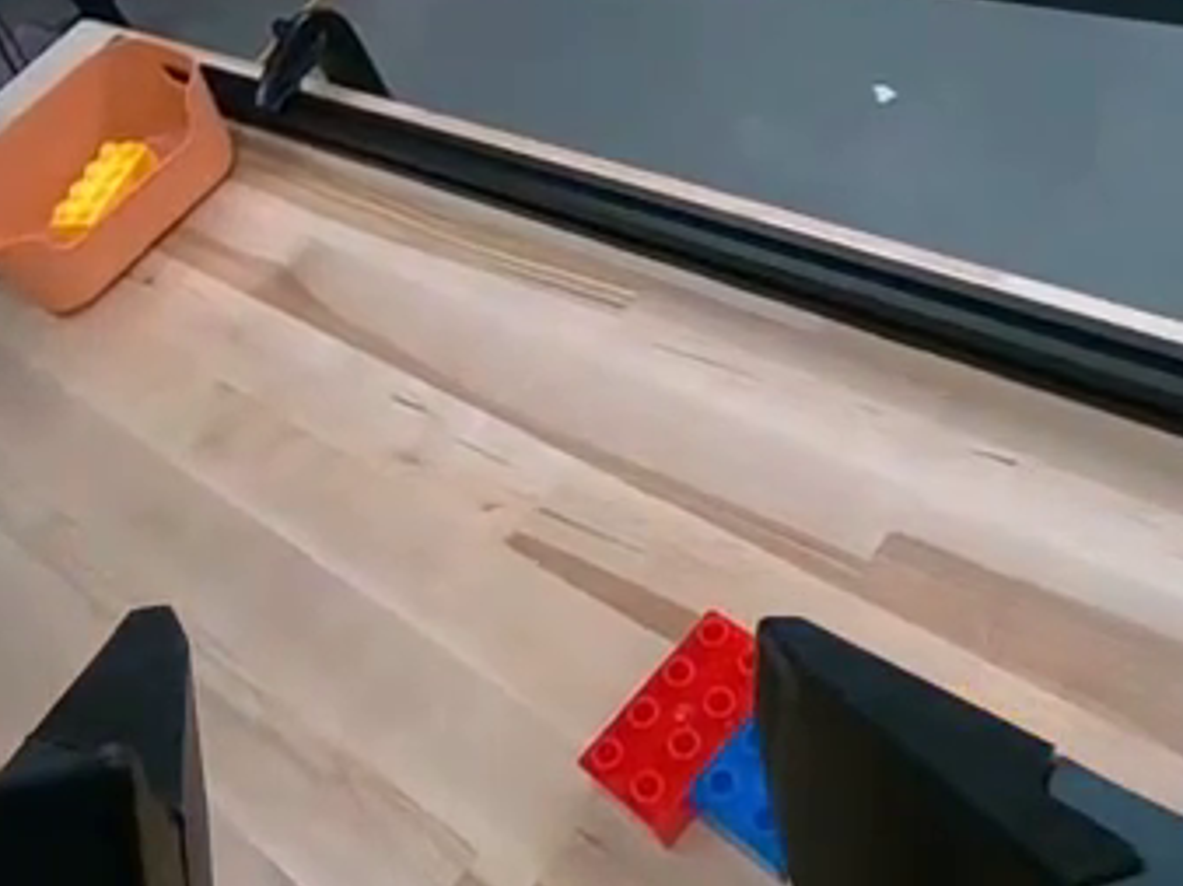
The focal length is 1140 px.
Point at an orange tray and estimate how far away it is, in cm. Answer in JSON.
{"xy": [134, 96], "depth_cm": 65.7}
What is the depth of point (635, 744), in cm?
33.5
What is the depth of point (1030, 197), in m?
1.568
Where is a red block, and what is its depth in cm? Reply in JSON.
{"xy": [656, 747], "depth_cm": 33.3}
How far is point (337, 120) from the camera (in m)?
0.612
